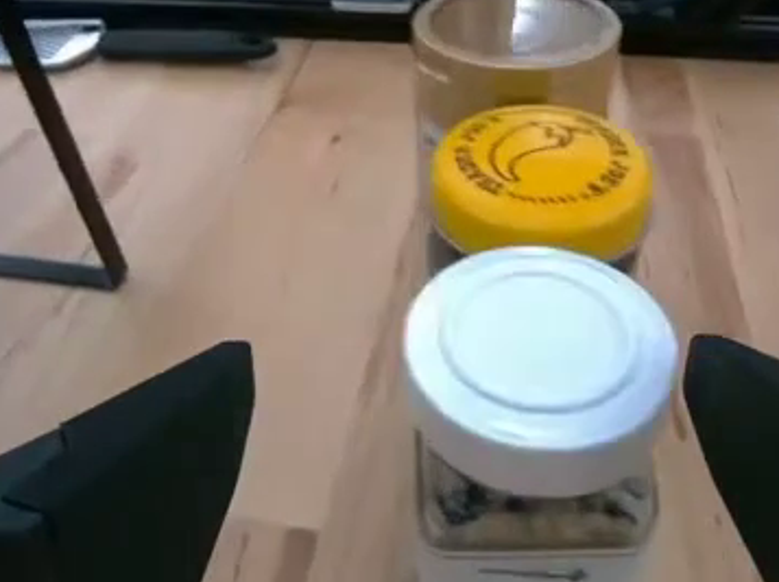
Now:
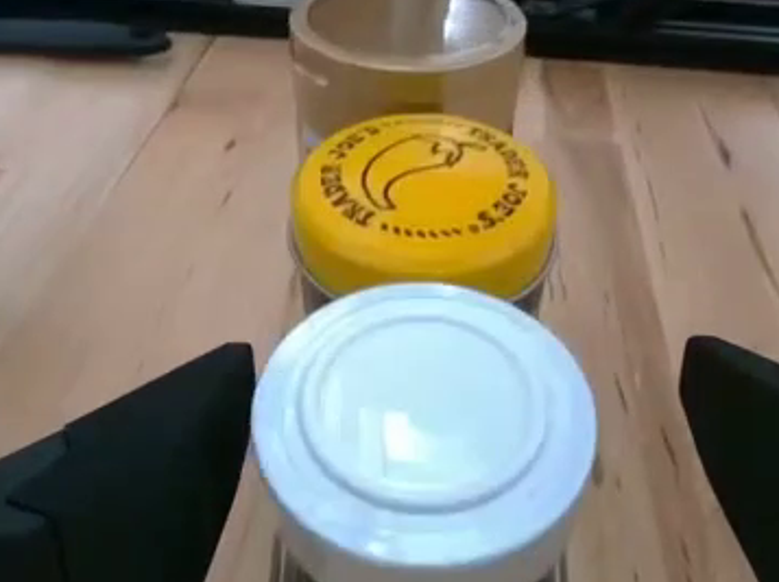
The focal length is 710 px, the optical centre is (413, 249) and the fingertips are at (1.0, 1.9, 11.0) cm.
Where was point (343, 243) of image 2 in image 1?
[478, 208]
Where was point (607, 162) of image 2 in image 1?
[687, 152]
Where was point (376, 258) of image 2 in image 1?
[505, 220]
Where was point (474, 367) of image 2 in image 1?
[579, 313]
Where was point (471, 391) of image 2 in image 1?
[576, 332]
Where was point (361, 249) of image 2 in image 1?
[493, 213]
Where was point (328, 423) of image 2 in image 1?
[465, 347]
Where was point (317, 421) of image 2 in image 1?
[456, 345]
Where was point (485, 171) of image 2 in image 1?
[592, 150]
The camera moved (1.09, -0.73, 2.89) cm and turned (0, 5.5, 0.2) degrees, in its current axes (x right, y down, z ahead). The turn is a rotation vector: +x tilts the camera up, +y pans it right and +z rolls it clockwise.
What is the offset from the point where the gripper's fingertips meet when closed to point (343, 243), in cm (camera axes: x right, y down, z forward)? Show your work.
In image 1: (478, 208)
Lens distortion: small
Without the rotation = (478, 208) rotated by (0, -5.5, -0.2) degrees = (410, 208)
Disparity in x = 410 - 343 = 67 px
Pixels from centre = 410 - 413 = -3 px
Depth = (focal length * move right - pixels from centre * move ahead) / disparity = (710 * 1.09 - (-3) * 2.89) / 67 = (773.9 - (-8.67)) / 67 = 782.57 / 67 = 11.7 cm
Right of the camera = (x - centre x) * depth / focal length = (343 - 413) * 11.7 / 710 = -1.2 cm
Down from the camera = (y - centre y) * depth / focal length = (243 - 249) * 11.7 / 710 = -0.1 cm
From the fingertips = (right, down, depth) - fingertips = (-1.2, -0.1, 11.7) - (1.0, 1.9, 11.0) = (-2.2, -2.0, 0.7) cm
Between the fingers? maybe
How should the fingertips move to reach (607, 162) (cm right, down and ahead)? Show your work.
In image 1: (687, 152)
Lens distortion: small
Without the rotation = (687, 152) rotated by (0, -5.5, -0.2) degrees = (611, 154)
Disparity in y = 154 - 162 = -8 px, too small to triangulate
Depth ≈ 34.3 cm
Right of the camera = (x - centre x) * depth / focal length = (607 - 413) * 34.3 / 710 = 9.4 cm
Down from the camera = (y - centre y) * depth / focal length = (162 - 249) * 34.3 / 710 = -4.2 cm
From the fingertips = (right, down, depth) - fingertips = (9.4, -4.2, 34.3) - (1.0, 1.9, 11.0) = (8.4, -6.1, 23.3) cm
Between the fingers? no
